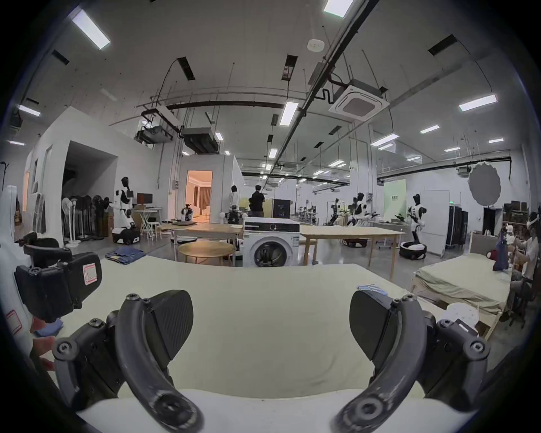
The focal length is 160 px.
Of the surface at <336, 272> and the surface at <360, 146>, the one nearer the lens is the surface at <336, 272>.
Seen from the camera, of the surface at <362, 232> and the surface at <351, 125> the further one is the surface at <351, 125>.
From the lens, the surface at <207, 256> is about 1.63 m away.
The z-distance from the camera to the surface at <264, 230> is 1.59 m.
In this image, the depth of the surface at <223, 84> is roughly 4.16 m.
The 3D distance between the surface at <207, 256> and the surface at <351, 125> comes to 7.91 m.
